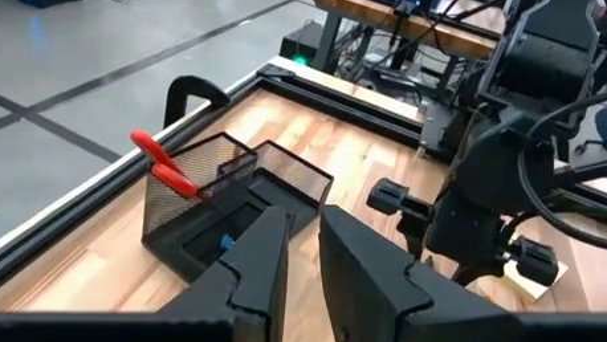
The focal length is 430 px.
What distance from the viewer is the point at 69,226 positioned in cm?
41.6

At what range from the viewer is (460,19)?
167.1cm

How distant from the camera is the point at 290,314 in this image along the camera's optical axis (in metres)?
0.412

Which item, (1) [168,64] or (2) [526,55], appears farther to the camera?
(1) [168,64]

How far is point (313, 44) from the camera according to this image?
2.196 metres

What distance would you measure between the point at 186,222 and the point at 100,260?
0.094m

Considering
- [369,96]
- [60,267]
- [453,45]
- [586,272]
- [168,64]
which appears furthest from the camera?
[168,64]

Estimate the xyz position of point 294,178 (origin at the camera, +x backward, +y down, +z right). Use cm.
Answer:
(-55.5, 0.9, -1.2)

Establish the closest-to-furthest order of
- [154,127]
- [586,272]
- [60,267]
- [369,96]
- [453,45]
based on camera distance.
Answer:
[60,267] < [586,272] < [369,96] < [453,45] < [154,127]

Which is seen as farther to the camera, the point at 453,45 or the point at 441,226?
the point at 453,45

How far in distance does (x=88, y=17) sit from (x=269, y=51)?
1.381 m

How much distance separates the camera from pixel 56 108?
6.629 ft

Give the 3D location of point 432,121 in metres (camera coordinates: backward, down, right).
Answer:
(-0.798, -0.091, 0.233)

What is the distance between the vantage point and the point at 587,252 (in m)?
0.635

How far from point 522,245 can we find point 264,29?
361.1 cm

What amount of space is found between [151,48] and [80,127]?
1127mm

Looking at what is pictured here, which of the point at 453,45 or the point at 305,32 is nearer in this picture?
the point at 453,45

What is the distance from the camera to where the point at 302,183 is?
550 mm

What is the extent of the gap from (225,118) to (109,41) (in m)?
2.545

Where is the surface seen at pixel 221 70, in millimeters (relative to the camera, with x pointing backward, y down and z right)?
(-2839, -675, -553)

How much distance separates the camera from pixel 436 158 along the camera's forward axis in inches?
29.29

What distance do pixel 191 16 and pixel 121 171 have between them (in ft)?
11.286

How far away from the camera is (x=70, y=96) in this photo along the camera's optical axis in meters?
2.142
